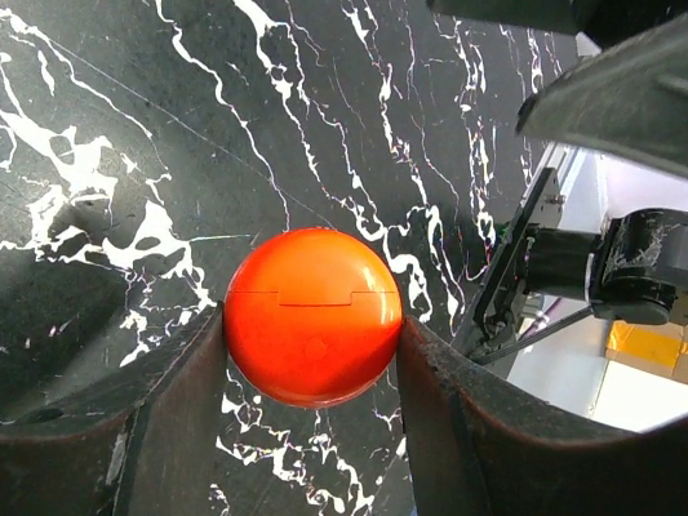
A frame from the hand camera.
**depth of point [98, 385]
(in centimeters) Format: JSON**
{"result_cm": 8.6}

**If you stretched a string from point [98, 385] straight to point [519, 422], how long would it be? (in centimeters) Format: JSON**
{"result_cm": 6.9}

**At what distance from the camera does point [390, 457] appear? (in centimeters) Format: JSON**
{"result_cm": 34.1}

